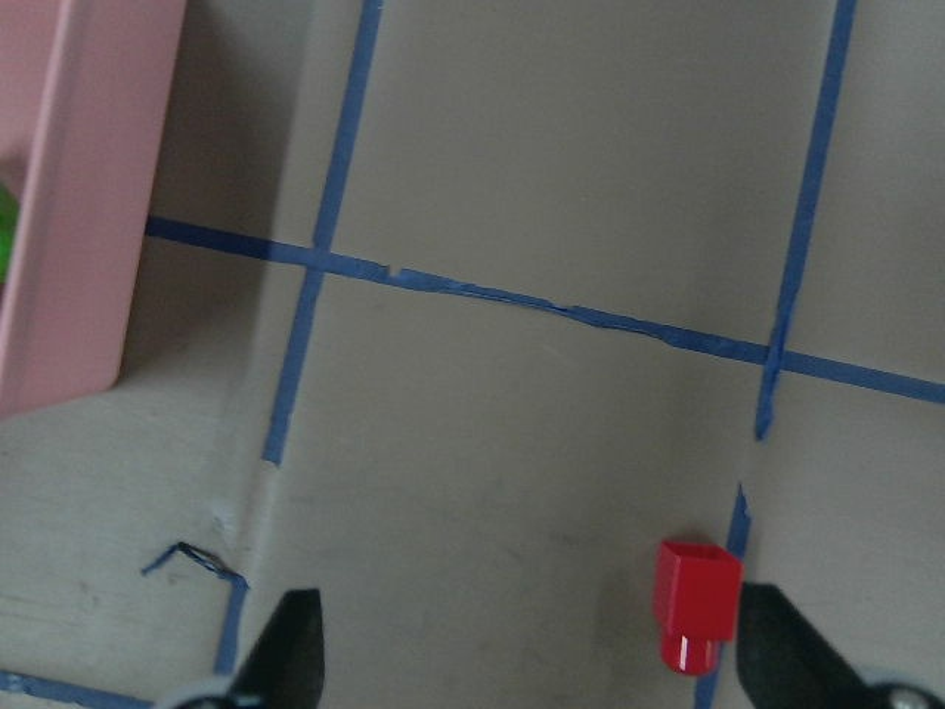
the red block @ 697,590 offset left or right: Right: 0.09 metres
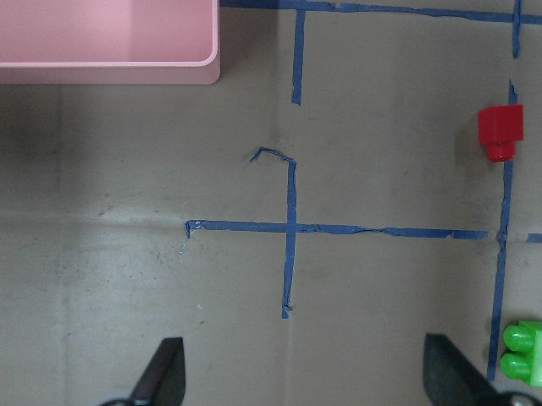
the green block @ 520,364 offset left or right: Right: 0.26 metres
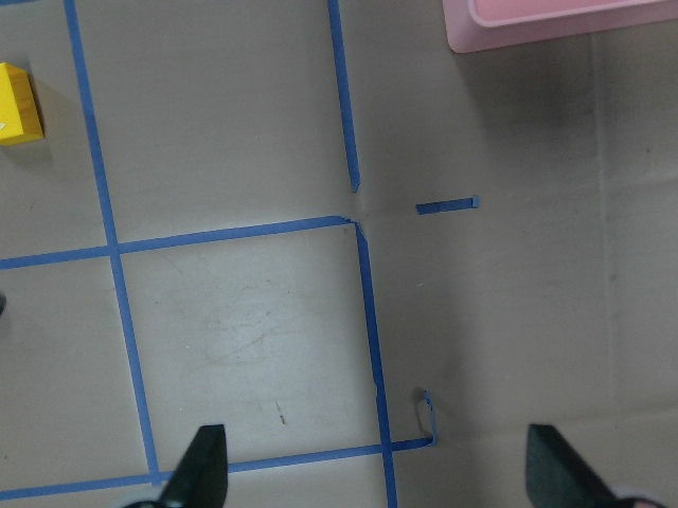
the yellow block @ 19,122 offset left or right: Left: 0.30 metres
